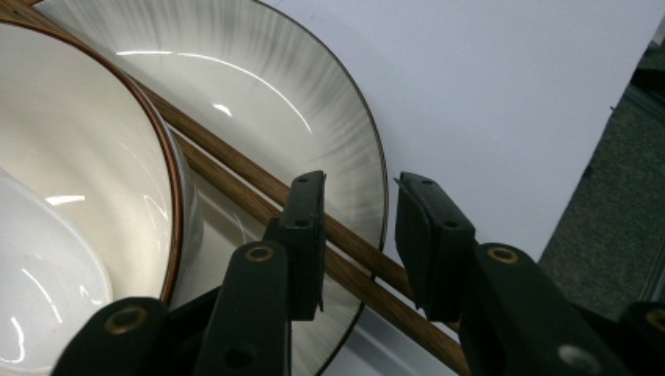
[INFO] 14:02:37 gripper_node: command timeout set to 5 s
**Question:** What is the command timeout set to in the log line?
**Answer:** The command timeout is set to 5 s.

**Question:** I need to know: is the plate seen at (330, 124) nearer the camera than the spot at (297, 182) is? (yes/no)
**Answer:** No.

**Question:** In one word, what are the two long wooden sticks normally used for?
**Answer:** Eating

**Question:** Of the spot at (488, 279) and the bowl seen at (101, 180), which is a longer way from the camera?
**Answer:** bowl seen at (101, 180)

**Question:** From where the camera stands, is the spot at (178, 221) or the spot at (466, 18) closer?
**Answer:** spot at (178, 221)

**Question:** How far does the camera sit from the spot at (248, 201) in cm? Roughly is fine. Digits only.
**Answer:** 11

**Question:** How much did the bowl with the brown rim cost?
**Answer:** The photo doesn't show what the bowl cost, so I can't tell.

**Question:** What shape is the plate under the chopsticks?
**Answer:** The plate is round.

